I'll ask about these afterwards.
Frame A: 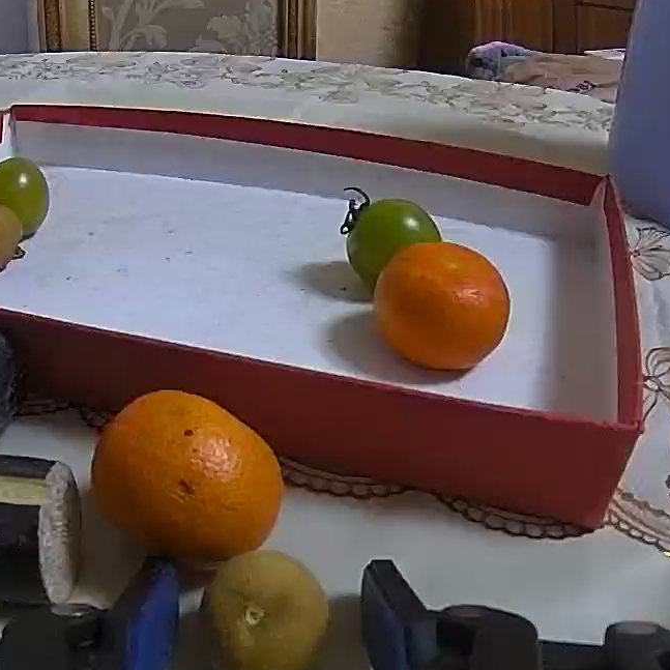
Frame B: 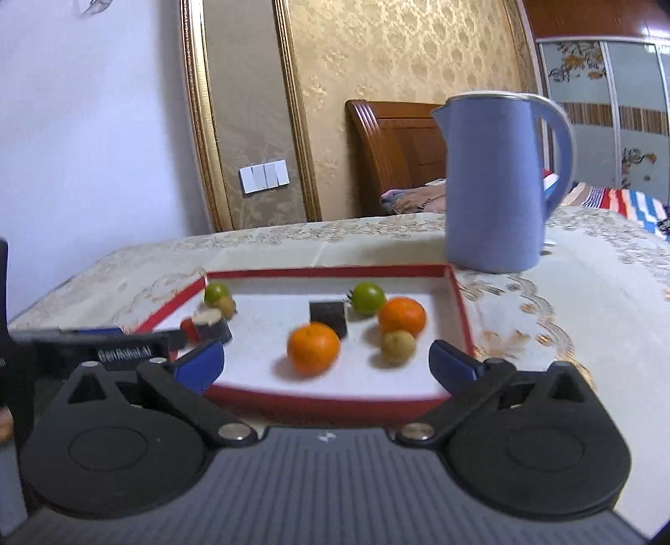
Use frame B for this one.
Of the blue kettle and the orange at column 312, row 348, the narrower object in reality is the orange.
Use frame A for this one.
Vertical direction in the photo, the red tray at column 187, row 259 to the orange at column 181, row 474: down.
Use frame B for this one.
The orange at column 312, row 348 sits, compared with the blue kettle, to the left in the photo.
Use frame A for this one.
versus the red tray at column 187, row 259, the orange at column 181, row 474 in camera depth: closer
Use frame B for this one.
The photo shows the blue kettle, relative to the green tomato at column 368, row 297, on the right.
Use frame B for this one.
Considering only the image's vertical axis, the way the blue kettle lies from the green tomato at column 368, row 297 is up.
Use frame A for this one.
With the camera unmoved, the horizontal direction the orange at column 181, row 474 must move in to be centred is right.
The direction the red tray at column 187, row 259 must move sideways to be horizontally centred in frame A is right.
